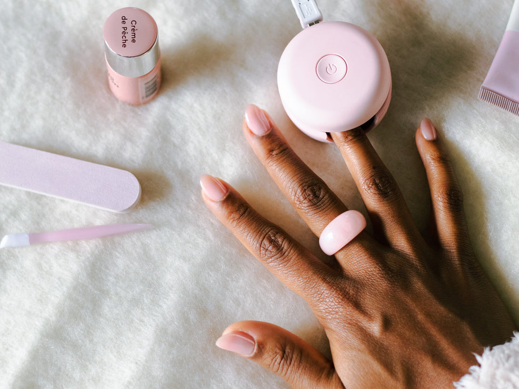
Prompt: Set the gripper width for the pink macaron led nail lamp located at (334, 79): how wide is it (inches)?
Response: 2.1 inches

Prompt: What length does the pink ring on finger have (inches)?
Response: 0.9 inches

